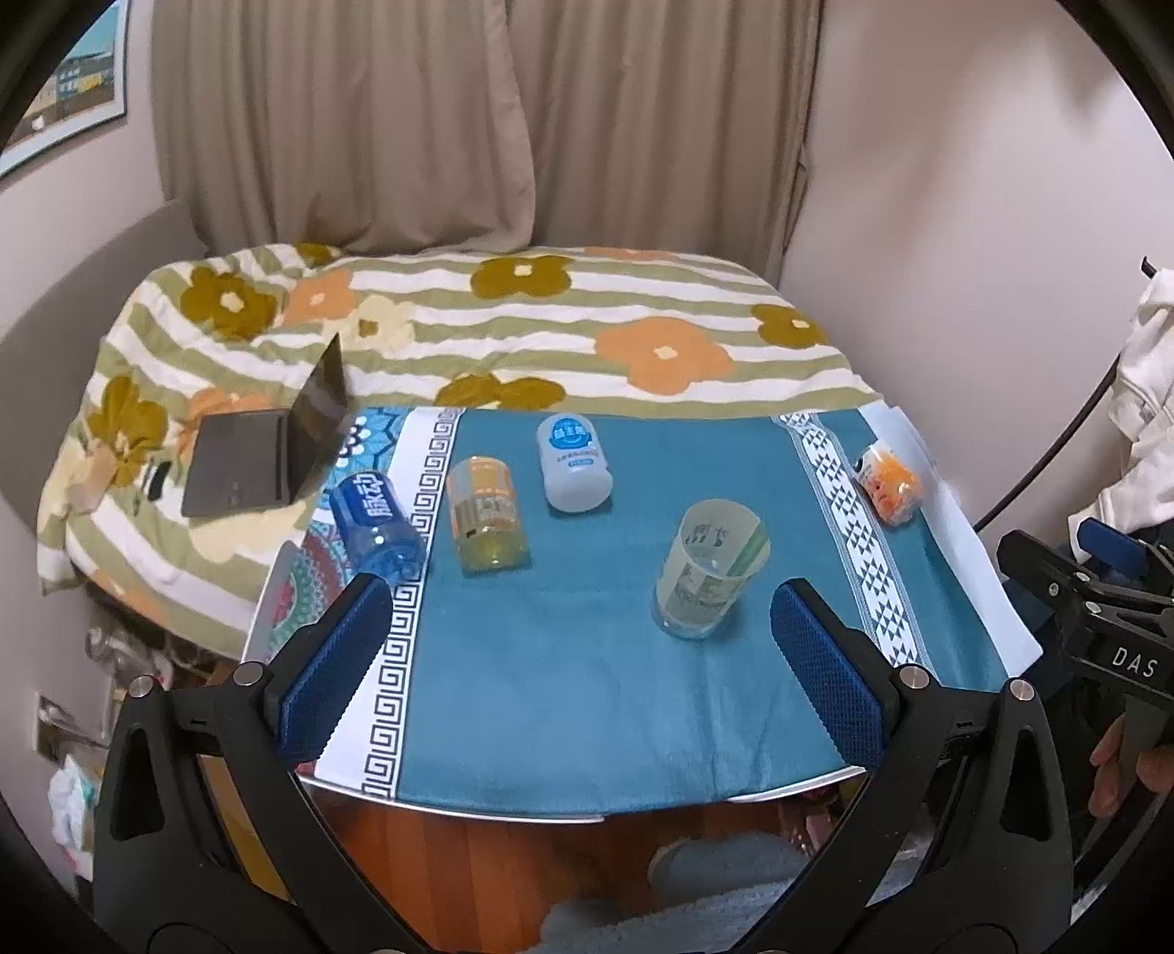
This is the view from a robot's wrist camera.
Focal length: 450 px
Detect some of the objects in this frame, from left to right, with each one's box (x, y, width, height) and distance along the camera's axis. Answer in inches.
- striped floral blanket: [38, 244, 838, 412]; 38.2 in
- black laptop: [181, 335, 167, 182]; 25.3 in
- blue plastic bottle: [329, 470, 97, 116]; 12.4 in
- yellow drink bottle: [446, 456, 84, 118]; 13.1 in
- beige curtain: [509, 0, 312, 283]; 45.1 in
- white plastic bottle: [536, 413, 77, 100]; 15.0 in
- clear plastic cup: [655, 499, 115, 140]; 12.5 in
- orange snack package: [856, 441, 67, 86]; 15.6 in

